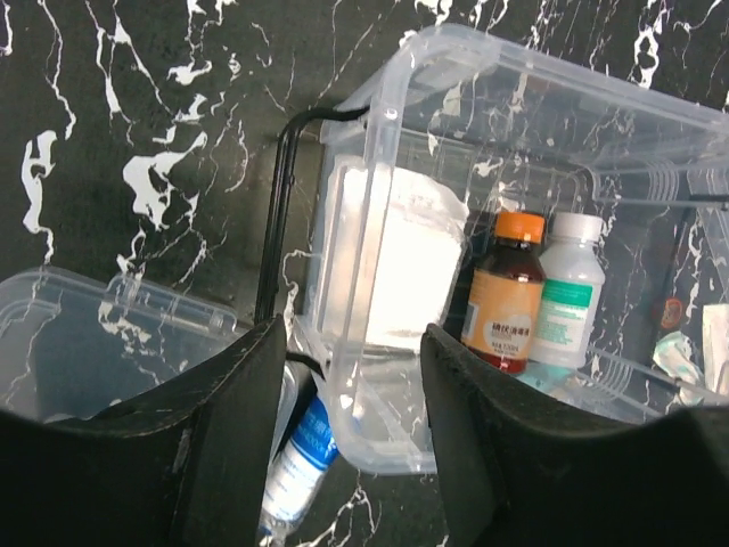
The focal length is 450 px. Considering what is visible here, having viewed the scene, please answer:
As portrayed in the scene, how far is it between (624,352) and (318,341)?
10.41 inches

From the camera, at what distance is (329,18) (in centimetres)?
25.3

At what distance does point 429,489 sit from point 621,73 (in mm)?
333

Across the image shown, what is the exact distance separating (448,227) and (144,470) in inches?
9.63

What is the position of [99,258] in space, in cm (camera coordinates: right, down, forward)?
(-13.9, -1.0, 24.0)

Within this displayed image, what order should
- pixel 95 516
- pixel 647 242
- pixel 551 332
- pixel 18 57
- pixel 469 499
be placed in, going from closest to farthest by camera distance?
pixel 95 516
pixel 469 499
pixel 18 57
pixel 551 332
pixel 647 242

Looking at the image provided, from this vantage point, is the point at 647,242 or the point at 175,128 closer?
the point at 175,128

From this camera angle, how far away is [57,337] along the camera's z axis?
24.1 cm

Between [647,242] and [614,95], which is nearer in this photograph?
[614,95]

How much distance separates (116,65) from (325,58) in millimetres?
110

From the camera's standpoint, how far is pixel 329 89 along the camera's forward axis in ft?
0.85

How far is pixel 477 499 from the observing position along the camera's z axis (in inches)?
3.01

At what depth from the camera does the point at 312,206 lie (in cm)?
26.8

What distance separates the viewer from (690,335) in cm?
38.0

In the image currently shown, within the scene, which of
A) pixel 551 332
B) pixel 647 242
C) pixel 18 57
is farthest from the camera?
pixel 647 242

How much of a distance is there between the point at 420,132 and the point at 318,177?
0.07 m

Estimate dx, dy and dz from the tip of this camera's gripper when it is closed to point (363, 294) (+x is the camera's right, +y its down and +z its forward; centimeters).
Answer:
(0.4, -1.3, 0.9)

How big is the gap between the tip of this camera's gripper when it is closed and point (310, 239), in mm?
132

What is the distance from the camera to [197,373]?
3.87 inches

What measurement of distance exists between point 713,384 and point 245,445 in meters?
0.44

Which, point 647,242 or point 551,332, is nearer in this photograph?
point 551,332

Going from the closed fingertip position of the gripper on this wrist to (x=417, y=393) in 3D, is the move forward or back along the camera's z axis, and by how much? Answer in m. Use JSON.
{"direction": "forward", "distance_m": 0.106}

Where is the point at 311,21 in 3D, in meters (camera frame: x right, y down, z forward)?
(-0.025, -0.144, 0.250)

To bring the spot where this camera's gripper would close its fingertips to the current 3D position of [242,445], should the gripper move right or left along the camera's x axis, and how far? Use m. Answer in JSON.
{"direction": "left", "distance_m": 0.022}

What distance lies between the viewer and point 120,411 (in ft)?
0.25

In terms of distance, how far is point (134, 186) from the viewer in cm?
23.9

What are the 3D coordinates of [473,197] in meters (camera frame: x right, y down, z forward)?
(0.078, -0.053, 0.298)
